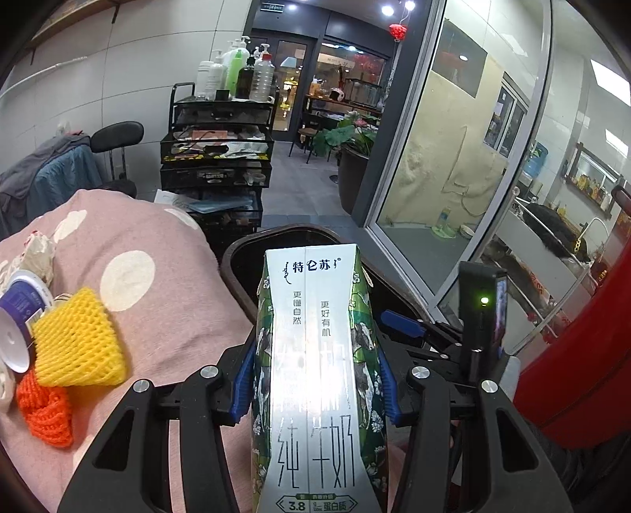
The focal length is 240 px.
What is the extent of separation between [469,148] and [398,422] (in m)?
2.14

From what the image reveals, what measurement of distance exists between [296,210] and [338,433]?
6.619ft

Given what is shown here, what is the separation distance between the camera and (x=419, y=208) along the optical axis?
5.767ft

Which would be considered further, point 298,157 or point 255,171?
point 298,157

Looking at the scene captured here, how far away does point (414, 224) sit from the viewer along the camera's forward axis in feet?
6.08

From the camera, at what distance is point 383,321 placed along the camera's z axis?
273 millimetres

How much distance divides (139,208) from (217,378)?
317mm

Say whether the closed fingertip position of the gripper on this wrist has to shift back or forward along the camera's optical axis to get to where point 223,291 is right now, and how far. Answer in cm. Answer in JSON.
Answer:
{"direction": "forward", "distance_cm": 12.6}

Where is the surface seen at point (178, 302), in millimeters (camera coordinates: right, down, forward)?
(-118, 32, 181)

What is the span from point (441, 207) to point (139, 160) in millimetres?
2202

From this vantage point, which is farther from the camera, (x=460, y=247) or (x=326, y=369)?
(x=460, y=247)

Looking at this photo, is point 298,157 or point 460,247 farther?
point 298,157

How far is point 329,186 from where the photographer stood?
2604 mm

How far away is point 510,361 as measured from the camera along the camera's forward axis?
13.7 cm

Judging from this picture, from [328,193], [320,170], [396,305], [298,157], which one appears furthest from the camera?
[298,157]

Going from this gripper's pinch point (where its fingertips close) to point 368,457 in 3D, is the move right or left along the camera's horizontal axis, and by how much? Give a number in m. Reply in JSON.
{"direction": "right", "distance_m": 0.017}

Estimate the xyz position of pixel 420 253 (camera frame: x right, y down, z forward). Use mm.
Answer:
(711, -78, 1557)

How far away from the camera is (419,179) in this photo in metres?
1.57

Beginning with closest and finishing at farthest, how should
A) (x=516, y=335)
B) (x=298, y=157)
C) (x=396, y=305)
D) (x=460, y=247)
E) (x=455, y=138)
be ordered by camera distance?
(x=396, y=305)
(x=516, y=335)
(x=455, y=138)
(x=460, y=247)
(x=298, y=157)

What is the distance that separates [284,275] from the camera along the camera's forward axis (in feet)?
0.33

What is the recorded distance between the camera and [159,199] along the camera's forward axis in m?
0.59

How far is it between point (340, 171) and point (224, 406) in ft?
7.30

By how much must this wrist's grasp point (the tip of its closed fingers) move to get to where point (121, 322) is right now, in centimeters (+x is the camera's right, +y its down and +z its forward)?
(-16.7, 1.5, 2.3)

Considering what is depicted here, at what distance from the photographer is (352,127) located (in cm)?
184.9

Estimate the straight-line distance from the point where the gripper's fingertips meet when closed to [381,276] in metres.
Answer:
0.26

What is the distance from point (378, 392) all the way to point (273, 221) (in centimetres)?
165.3

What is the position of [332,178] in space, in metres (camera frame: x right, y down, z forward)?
(0.198, -1.063, 2.838)
